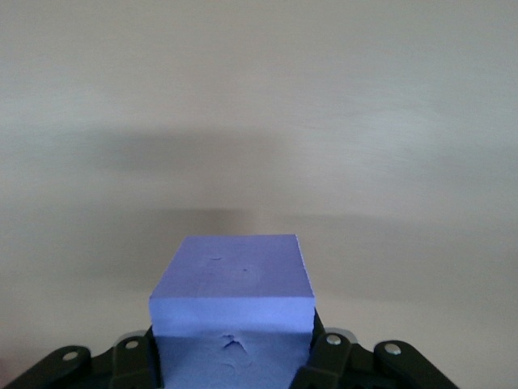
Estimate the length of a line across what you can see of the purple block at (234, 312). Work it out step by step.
Real span ≈ 5.9 cm
Edges: (150, 312), (313, 312)
Apparent span = 313 − 150 = 163 px
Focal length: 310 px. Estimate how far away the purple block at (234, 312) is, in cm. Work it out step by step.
Distance = focal length × real span ÷ apparent span = 310 × 5.9 ÷ 163 = 11.2 cm
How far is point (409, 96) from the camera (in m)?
0.230
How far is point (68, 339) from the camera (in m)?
0.272
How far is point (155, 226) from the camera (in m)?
0.252
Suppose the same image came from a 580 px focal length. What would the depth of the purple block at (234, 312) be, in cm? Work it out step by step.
Distance = focal length × real span ÷ apparent span = 580 × 5.9 ÷ 163 = 21.0 cm
